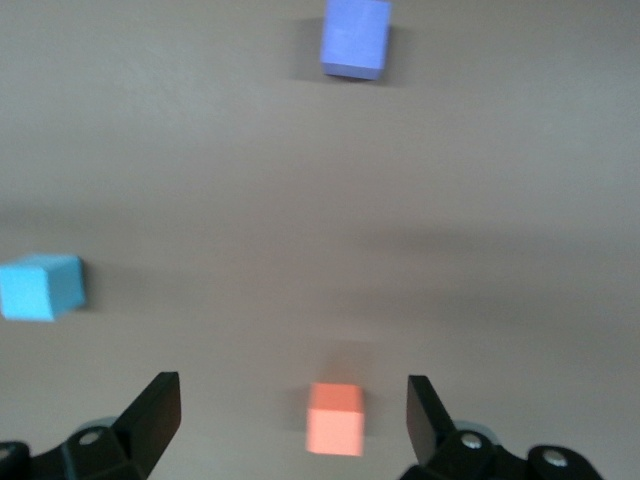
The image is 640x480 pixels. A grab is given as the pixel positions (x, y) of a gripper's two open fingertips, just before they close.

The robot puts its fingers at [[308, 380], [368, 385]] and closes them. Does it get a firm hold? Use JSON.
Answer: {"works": false, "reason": "misses"}

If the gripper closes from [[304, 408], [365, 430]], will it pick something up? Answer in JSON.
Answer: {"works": true}

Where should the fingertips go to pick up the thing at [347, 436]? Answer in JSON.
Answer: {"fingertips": [[303, 414], [367, 419]]}

